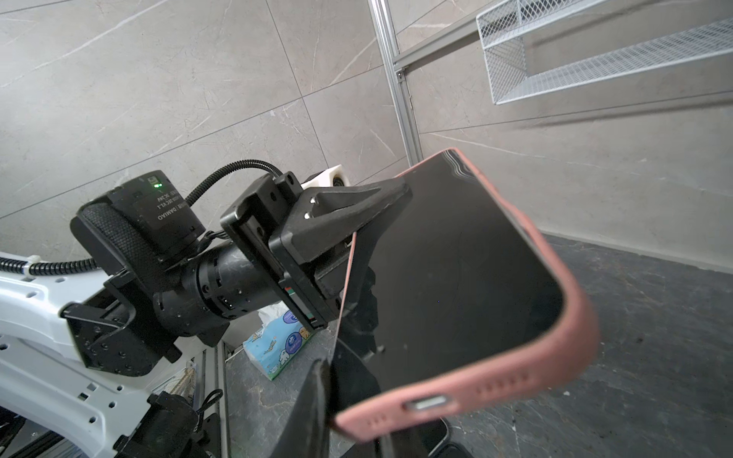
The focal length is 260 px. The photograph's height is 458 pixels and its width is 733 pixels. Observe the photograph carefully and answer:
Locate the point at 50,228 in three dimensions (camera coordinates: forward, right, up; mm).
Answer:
(467, -552, 2)

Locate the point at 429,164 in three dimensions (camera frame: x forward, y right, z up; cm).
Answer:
(17.0, 5.0, 4.0)

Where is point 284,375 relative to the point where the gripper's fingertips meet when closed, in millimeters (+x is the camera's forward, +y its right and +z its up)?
(390, -131, -207)

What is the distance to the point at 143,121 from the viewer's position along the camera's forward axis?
0.500 metres

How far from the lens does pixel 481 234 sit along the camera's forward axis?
3.46 inches

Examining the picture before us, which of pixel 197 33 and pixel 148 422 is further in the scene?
pixel 197 33

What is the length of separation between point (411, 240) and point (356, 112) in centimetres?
66.8

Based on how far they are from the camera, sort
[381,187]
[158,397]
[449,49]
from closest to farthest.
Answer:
1. [381,187]
2. [158,397]
3. [449,49]

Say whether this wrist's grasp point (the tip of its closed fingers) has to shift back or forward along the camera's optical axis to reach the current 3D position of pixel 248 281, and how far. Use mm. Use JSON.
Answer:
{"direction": "forward", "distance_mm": 63}

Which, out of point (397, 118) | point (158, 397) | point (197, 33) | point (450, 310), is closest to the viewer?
point (450, 310)

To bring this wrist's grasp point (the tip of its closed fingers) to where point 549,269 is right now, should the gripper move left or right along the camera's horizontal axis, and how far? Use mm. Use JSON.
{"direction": "right", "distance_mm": 49}

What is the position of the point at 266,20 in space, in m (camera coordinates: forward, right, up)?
(0.568, -0.191, 0.432)

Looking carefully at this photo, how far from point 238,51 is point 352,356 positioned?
2.177 ft

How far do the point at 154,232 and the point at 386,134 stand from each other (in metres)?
0.692

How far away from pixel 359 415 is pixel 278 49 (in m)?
0.701

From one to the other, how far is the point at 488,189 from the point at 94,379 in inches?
17.08

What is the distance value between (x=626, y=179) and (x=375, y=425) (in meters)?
0.588

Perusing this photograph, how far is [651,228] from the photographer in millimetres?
425

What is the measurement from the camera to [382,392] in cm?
6.6

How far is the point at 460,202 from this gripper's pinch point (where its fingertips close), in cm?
7.9

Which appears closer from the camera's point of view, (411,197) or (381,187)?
(411,197)

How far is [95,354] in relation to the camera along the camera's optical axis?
0.617 feet

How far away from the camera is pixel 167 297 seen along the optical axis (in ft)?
0.573

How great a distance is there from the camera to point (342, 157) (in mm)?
713

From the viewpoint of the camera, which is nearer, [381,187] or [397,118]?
[381,187]

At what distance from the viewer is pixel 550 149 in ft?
1.631

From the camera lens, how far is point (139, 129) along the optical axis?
0.500m
